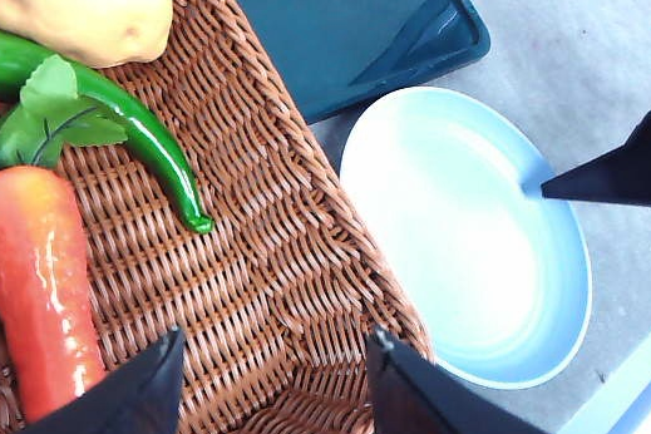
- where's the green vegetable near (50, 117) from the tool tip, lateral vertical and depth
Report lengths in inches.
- Left 3.6 inches, up 1.3 inches, forward 4.9 inches
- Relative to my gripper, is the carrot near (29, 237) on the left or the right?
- Left
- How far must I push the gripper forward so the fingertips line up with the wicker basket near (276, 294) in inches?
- ~6.1 inches
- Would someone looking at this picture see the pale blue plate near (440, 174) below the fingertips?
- No
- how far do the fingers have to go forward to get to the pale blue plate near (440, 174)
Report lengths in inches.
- ~10.9 inches
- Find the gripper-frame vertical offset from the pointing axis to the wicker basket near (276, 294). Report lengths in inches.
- Down 2.4 inches
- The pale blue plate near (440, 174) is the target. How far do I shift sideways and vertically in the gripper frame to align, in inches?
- Right 4.4 inches, down 1.2 inches
